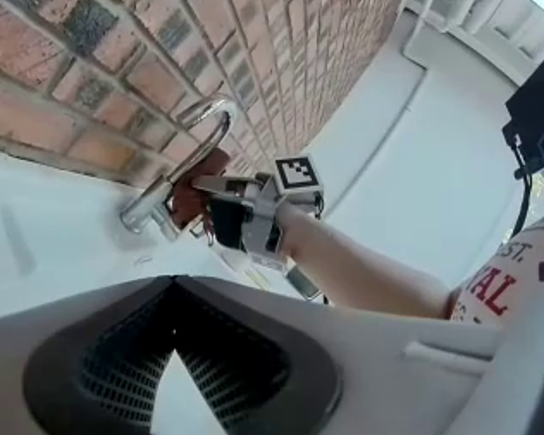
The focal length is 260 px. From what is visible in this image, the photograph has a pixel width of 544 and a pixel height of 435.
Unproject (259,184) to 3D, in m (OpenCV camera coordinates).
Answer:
(-0.017, -0.047, 0.384)

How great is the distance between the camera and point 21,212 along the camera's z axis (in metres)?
0.192

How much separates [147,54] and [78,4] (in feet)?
0.364

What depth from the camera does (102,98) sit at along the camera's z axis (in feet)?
0.757

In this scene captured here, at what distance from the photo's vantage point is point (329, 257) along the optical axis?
35.0 cm

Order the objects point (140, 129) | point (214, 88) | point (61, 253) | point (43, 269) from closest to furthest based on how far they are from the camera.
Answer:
point (43, 269), point (61, 253), point (140, 129), point (214, 88)

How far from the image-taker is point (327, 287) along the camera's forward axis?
1.158 feet

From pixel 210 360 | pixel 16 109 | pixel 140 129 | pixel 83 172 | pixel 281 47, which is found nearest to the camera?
pixel 210 360

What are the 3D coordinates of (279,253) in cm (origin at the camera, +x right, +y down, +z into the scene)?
(1.1, 4.8, 36.6)

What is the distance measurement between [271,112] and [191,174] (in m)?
0.434

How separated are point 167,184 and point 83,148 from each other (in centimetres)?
14.9

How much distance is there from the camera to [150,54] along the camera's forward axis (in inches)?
9.52

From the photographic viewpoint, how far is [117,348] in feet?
0.227

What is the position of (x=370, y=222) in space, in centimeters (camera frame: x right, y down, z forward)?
(63.0, 4.4, 177.0)

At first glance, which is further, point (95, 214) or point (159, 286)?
point (95, 214)

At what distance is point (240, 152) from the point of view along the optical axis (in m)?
0.772

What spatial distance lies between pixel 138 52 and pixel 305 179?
27.6 centimetres

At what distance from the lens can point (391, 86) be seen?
167.6cm

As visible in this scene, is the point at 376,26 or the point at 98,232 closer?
the point at 98,232

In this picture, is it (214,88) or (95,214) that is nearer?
(95,214)

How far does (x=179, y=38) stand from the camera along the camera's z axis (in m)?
0.261

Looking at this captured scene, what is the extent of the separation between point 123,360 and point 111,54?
0.276 m

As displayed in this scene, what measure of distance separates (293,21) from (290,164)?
32.7cm
